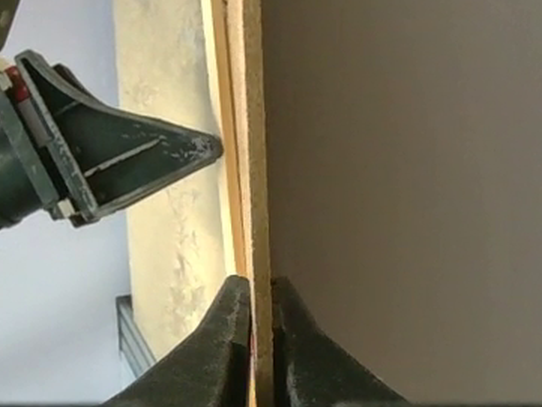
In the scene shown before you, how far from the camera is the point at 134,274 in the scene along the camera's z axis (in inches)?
28.74

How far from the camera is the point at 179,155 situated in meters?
0.380

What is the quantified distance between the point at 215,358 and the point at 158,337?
1.993ft

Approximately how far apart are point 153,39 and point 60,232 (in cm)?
30.1

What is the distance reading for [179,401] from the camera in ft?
0.255

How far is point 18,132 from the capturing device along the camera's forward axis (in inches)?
14.24

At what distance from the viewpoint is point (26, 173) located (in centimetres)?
37.3

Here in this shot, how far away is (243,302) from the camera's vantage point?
12.3 cm

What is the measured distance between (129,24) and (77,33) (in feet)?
0.355

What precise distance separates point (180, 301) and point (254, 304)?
0.479 meters

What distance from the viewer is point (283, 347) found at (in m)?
0.100

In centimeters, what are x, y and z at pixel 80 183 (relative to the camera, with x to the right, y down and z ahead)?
(-10.7, -1.1, 36.6)

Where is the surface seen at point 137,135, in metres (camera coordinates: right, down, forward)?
(-0.077, -0.039, 0.376)

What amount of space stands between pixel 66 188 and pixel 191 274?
0.192 m

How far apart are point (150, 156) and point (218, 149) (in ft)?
0.129

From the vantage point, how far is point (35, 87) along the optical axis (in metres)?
0.361

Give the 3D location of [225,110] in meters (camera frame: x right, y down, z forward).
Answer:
(-0.028, -0.058, 0.410)

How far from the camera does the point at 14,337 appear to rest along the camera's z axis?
760 millimetres
